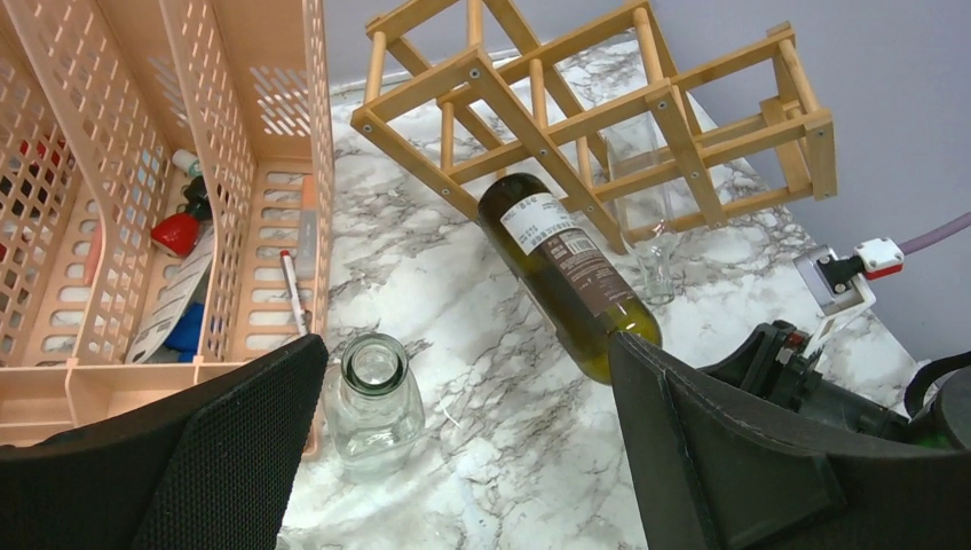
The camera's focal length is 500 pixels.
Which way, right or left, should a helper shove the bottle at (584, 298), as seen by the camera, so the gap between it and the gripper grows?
Right

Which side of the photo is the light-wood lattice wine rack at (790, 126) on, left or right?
Right

